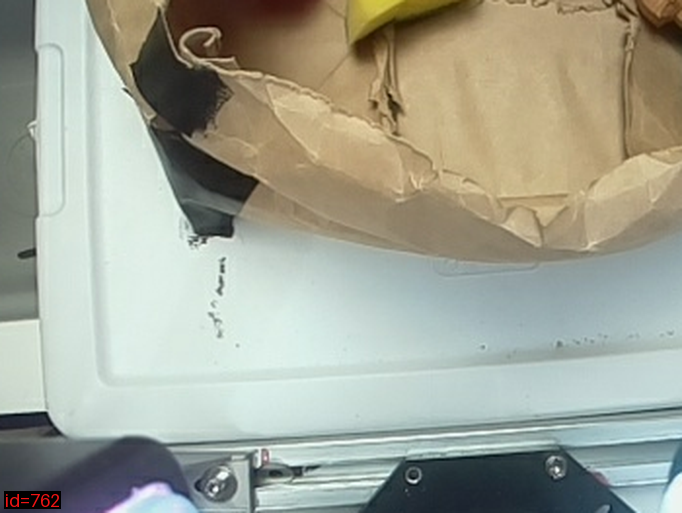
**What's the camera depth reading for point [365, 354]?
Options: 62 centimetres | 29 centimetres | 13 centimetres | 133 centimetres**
29 centimetres

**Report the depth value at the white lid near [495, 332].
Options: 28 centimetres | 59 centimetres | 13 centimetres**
28 centimetres

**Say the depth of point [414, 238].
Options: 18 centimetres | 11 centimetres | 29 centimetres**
18 centimetres

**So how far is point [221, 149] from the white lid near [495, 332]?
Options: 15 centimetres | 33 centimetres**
15 centimetres

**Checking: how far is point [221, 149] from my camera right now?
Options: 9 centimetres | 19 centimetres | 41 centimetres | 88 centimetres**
19 centimetres

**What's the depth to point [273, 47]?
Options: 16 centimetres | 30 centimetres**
30 centimetres

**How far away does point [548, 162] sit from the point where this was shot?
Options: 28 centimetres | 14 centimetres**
28 centimetres

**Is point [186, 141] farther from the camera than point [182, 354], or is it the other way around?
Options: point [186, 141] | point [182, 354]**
point [182, 354]

